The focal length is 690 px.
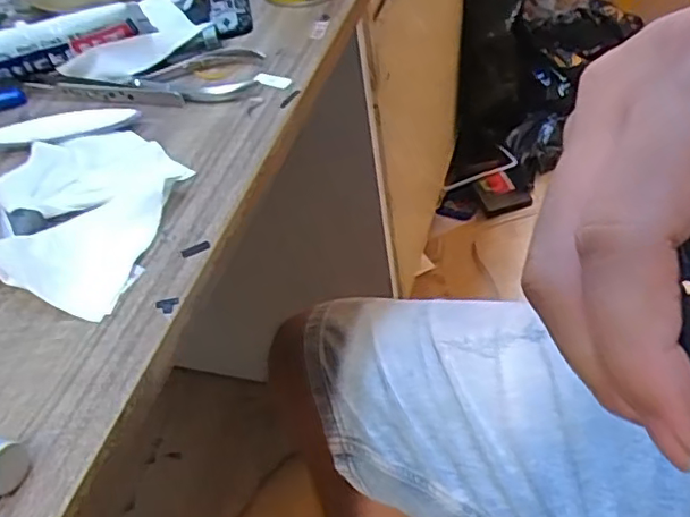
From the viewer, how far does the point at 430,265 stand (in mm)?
1328

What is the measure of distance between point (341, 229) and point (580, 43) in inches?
31.26

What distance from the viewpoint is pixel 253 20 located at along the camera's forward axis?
0.460 meters

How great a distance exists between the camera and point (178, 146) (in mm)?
372

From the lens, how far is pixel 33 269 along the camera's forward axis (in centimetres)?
30.1

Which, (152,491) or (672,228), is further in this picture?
(152,491)

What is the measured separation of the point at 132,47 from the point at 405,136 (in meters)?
0.899

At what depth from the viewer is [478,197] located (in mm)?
1389

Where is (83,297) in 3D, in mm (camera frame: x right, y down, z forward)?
(-113, 17, 297)

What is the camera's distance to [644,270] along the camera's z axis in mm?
143

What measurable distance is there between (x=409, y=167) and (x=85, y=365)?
1.099 metres

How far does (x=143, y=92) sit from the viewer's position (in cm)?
40.8

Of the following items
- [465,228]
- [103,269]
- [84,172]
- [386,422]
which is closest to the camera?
[103,269]

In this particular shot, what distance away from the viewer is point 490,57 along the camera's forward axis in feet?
4.380

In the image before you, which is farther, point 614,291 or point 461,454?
point 461,454

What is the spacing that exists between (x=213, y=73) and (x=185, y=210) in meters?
0.124

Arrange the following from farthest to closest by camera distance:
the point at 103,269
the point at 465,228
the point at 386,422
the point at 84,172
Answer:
the point at 465,228, the point at 386,422, the point at 84,172, the point at 103,269

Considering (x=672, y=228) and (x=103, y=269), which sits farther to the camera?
(x=103, y=269)

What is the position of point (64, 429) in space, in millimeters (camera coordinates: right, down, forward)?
(-104, 63, 256)

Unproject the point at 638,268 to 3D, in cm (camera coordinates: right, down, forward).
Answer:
(6.1, 0.2, 14.3)

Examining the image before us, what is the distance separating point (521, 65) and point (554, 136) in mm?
162

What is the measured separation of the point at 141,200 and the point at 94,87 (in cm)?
12.2

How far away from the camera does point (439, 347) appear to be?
18.30 inches
